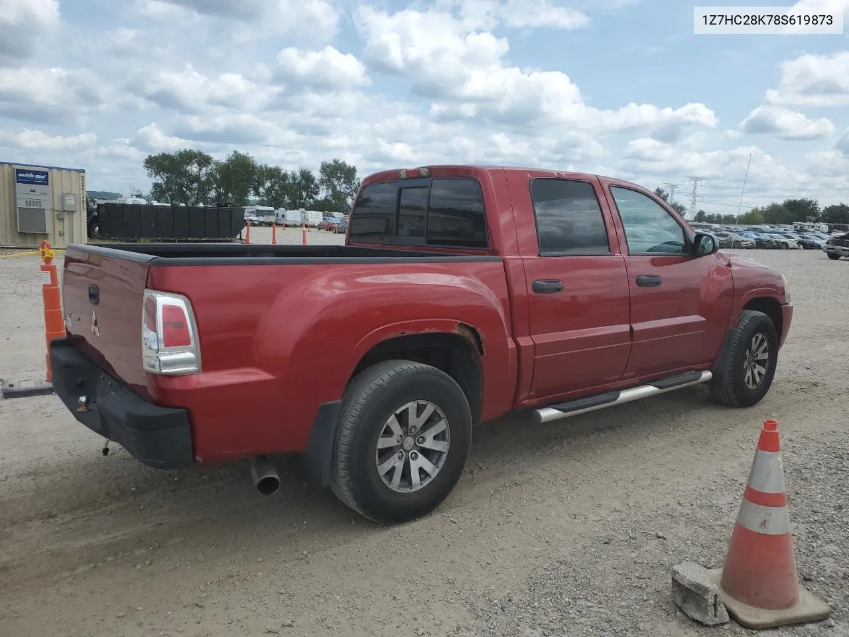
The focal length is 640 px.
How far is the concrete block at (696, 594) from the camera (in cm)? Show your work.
Edge pixels: (684, 562), (709, 626)
Real size ≈ 28.4 cm
Size in pixels = √((709 - 684)² + (626 - 562)²) = 69 px
Distance from the camera = focal length · real size / size in pixels = 640 · 28.4 / 69 = 263.4 cm
